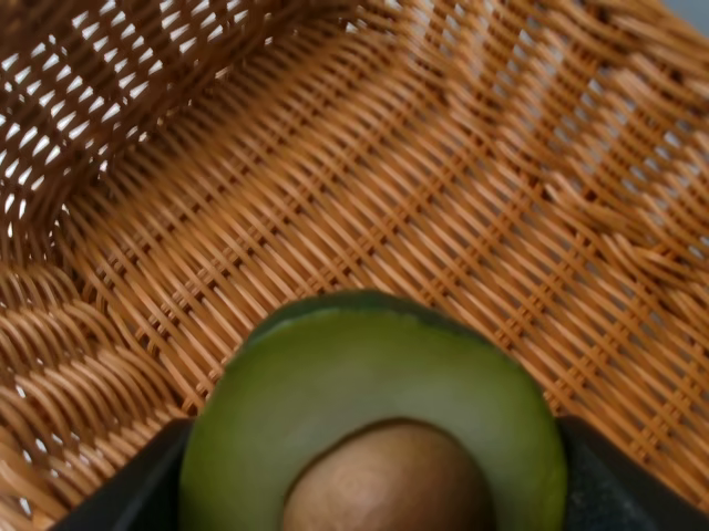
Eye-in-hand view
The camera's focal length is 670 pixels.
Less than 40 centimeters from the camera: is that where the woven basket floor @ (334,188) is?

Yes.

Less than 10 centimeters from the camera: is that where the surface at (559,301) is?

No.

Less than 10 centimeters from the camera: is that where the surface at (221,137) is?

No.

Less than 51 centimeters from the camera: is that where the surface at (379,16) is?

Yes.

